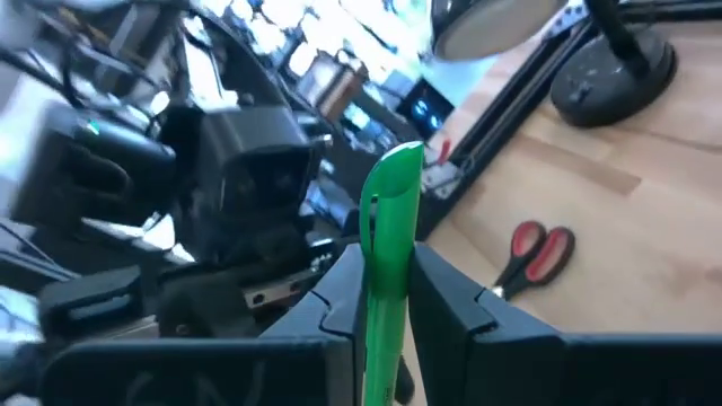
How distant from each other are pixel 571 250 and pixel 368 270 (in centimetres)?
35.7

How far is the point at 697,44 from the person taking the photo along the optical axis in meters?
0.387

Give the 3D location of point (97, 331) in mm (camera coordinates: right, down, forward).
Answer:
(-102, 51, 142)

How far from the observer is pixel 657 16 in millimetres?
438

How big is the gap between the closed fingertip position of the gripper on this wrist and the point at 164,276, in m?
0.104

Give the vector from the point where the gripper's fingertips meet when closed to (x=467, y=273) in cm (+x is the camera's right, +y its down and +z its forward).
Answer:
(13.1, 7.5, 36.8)

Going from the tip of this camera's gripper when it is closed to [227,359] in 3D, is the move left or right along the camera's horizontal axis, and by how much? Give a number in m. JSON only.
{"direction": "left", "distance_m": 0.023}

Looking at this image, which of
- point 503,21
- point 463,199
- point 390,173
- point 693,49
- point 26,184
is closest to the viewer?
point 390,173

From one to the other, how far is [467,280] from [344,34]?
3919 millimetres

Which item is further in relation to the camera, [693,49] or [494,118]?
[494,118]

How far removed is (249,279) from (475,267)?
0.356 m

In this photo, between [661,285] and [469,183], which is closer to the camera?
[661,285]

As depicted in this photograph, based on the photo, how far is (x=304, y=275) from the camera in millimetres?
195

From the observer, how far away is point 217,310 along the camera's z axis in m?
0.145

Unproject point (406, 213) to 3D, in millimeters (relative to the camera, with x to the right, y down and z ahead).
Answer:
(12, 3, 95)

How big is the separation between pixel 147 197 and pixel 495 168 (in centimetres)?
46.3

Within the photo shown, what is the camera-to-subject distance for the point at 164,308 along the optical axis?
0.143 m

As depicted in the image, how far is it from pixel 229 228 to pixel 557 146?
43.7cm

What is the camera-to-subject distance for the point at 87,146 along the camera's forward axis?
18.0 centimetres

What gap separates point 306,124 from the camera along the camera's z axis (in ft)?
0.619

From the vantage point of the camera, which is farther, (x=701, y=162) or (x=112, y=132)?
(x=701, y=162)

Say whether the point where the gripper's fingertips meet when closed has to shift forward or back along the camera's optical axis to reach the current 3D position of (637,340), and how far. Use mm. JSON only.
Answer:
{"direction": "back", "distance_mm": 73}

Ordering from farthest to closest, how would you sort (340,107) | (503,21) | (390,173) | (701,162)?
1. (340,107)
2. (701,162)
3. (503,21)
4. (390,173)

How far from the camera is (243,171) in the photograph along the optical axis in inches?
6.56

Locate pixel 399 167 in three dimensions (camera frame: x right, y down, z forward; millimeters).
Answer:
(10, -9, 94)

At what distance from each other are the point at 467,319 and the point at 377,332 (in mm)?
41

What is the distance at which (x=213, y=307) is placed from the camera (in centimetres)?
14.5
